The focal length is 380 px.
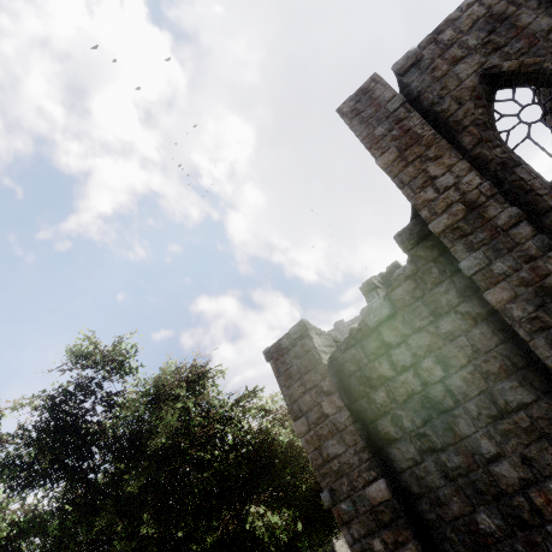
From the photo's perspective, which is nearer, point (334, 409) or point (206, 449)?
point (334, 409)

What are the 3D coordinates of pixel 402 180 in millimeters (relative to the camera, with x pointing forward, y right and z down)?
(7879, 2701, -2027)

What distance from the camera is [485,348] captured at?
6.76 meters

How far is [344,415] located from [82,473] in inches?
295

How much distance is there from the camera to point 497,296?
643 cm

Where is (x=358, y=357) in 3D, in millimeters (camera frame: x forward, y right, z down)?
(8179, 1775, 1680)

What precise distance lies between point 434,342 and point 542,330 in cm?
181

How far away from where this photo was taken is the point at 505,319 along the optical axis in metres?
6.36

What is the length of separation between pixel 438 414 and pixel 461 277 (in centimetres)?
253

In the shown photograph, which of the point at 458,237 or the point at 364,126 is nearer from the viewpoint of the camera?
the point at 458,237

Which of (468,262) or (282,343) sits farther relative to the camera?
(282,343)

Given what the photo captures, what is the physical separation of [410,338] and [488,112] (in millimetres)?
4939

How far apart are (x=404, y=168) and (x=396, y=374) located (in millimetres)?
4217

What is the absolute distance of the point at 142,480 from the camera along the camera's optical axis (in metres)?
9.47

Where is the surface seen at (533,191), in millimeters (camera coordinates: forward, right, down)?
(6643, 4679, -1532)

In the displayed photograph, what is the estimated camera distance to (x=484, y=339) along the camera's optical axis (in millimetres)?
6787

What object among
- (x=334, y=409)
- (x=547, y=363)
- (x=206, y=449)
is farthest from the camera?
(x=206, y=449)

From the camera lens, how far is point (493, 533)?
21.0 ft

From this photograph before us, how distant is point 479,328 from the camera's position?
6.85 m

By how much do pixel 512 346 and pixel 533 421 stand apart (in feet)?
3.81

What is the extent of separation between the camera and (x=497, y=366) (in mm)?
6620

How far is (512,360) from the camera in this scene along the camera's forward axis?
649 cm

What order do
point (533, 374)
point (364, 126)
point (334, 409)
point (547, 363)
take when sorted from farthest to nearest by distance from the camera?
point (364, 126), point (334, 409), point (533, 374), point (547, 363)
